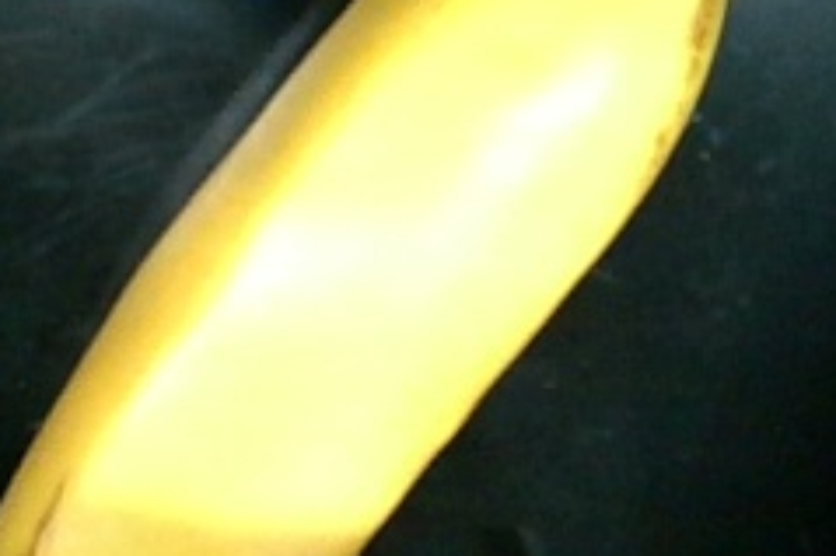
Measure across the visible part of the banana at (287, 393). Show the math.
Actual size ≈ 3.6 cm
Endpoints: (119, 297), (422, 471)
Size in the image = √((422 - 119)² + (471 - 297)²) = 349 px
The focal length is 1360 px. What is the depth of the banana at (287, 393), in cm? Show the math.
Depth = focal length × actual size / size in the image = 1360 × 3.6 / 349 = 14.0 cm
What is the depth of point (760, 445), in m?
0.173
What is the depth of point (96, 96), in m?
0.168
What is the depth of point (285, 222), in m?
0.132
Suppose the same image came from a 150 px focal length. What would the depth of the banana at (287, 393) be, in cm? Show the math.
Depth = focal length × actual size / size in the image = 150 × 3.6 / 349 = 1.5 cm
